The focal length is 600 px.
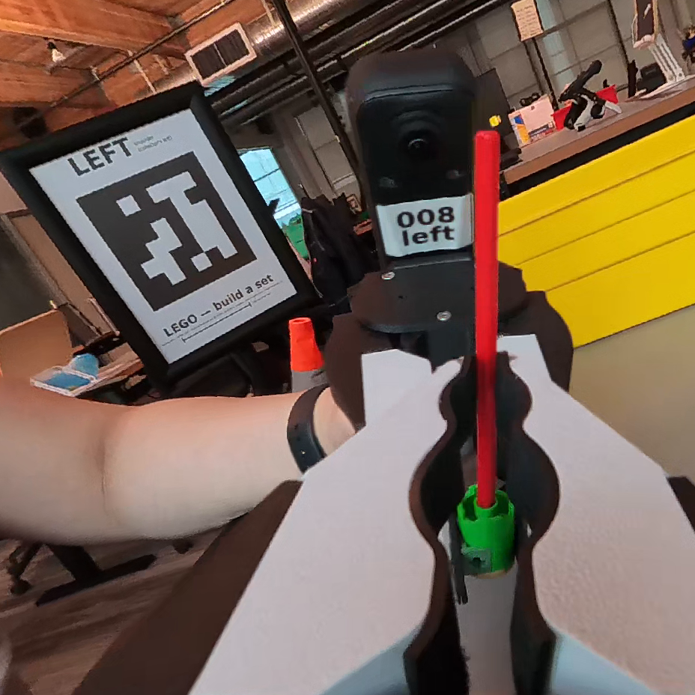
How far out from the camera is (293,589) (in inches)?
3.05

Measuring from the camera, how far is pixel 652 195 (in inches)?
14.40

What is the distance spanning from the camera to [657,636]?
6.0cm

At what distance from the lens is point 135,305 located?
0.863 metres

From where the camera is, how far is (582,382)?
0.365 m
